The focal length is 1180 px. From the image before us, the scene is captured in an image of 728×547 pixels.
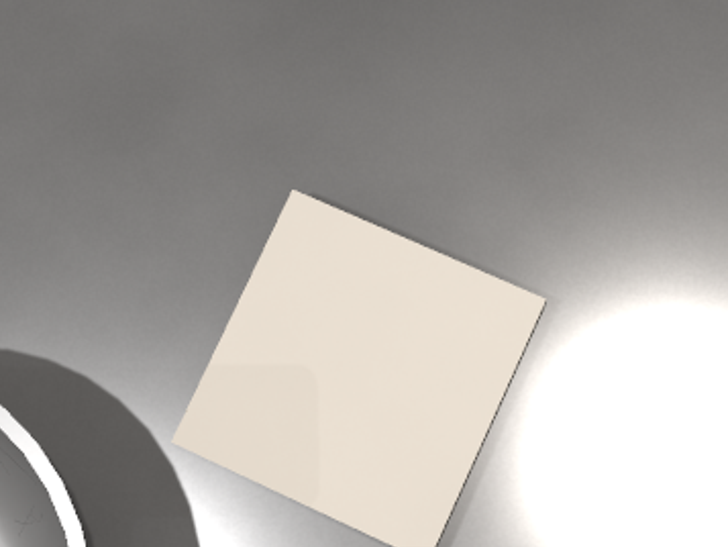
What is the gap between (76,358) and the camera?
0.812 feet

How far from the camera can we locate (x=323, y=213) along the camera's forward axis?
0.239 meters

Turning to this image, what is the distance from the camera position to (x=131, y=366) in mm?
245

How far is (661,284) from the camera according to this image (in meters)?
0.234

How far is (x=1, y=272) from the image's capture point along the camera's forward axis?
25.3 centimetres

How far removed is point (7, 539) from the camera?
0.237m

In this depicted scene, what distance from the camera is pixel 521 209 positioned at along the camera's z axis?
0.241 m

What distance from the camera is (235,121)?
253 mm

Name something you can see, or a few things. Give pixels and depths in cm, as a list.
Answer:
- tile [359,374]: 23.2 cm
